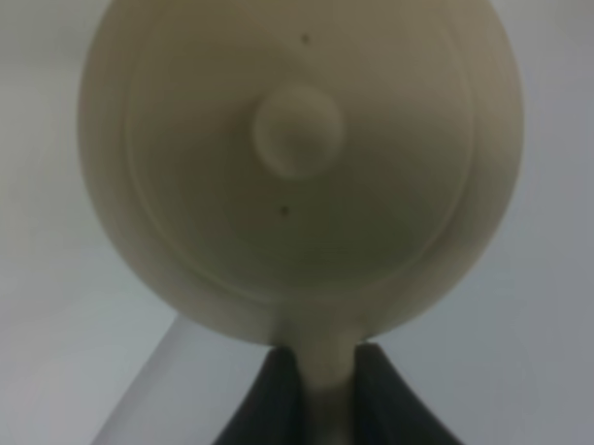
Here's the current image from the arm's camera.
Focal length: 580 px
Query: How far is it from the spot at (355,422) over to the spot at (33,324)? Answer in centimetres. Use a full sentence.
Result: The spot at (355,422) and the spot at (33,324) sit about 25.3 centimetres from each other.
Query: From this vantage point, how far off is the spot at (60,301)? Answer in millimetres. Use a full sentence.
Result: The depth of the spot at (60,301) is 310 millimetres.
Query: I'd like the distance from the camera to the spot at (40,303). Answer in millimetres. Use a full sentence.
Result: Relative to the camera, the spot at (40,303) sits at a depth of 299 millimetres.
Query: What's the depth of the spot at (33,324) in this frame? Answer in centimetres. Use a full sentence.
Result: In this image, the depth of the spot at (33,324) is roughly 30.9 centimetres.
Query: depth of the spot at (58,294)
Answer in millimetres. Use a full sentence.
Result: Relative to the camera, the spot at (58,294) sits at a depth of 303 millimetres.
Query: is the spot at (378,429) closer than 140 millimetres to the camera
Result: yes
